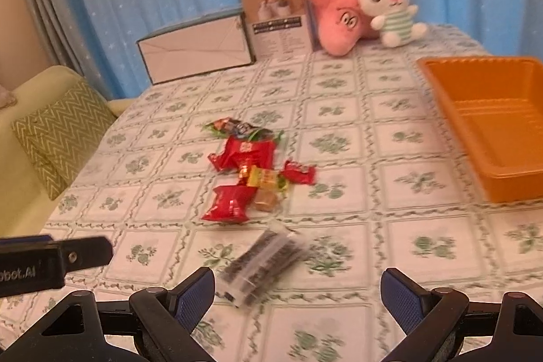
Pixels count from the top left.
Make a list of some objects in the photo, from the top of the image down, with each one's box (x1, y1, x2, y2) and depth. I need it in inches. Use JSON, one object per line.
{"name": "white box", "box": [137, 9, 255, 84], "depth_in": 26.7}
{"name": "green patterned pillow", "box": [12, 80, 116, 199], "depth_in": 41.6}
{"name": "green candy packet", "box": [203, 117, 283, 143], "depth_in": 18.7}
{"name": "red candy wrapper", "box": [208, 137, 276, 171], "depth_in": 15.8}
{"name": "red candy wrapper", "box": [280, 160, 316, 185], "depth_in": 14.6}
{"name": "yellow candy", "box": [246, 166, 279, 191], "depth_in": 14.7}
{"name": "red candy wrapper", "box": [201, 185, 256, 223], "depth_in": 13.2}
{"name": "brown candy", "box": [253, 188, 280, 212], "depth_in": 13.9}
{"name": "clear plastic snack packet", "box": [216, 221, 308, 307], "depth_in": 10.5}

